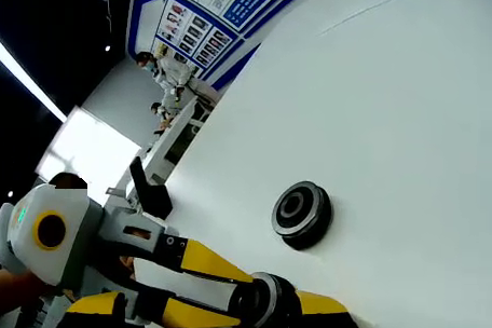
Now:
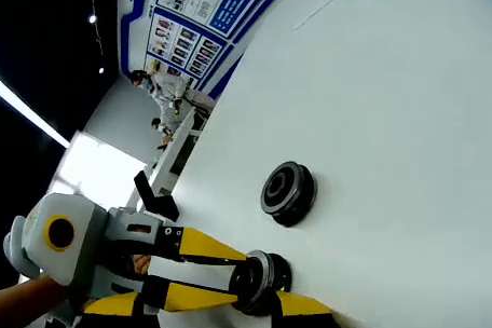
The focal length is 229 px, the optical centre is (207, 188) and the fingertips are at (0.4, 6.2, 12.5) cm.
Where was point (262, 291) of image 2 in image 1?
[268, 317]
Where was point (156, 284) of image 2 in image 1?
[153, 297]
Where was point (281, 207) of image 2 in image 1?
[295, 231]
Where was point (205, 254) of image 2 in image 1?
[210, 271]
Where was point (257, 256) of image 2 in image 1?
[263, 278]
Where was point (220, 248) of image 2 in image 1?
[226, 267]
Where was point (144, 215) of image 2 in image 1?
[143, 217]
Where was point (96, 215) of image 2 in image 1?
[91, 211]
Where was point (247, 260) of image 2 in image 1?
[253, 282]
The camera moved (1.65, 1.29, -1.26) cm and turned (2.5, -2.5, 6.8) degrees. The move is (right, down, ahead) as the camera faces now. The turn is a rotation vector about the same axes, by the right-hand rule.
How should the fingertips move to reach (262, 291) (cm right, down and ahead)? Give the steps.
Match in image 1: (268, 317)
Lens distortion: too large to triangulate
Depth ~ 11.6 cm
Right of the camera ~ 3.1 cm
Down from the camera ~ 5.8 cm
From the fingertips = (right, down, depth) - fingertips = (3.1, 5.8, 11.6) - (0.4, 6.2, 12.5) = (2.7, -0.4, -0.9) cm
Would the fingertips close on that exact spot? maybe
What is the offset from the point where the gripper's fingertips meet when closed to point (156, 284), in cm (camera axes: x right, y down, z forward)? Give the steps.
Match in image 1: (153, 297)
Lens distortion: too large to triangulate
Depth ~ 14.1 cm
Right of the camera ~ -3.4 cm
Down from the camera ~ 6.4 cm
From the fingertips = (right, down, depth) - fingertips = (-3.4, 6.4, 14.1) - (0.4, 6.2, 12.5) = (-3.8, 0.2, 1.6) cm
Would the fingertips close on that exact spot? no
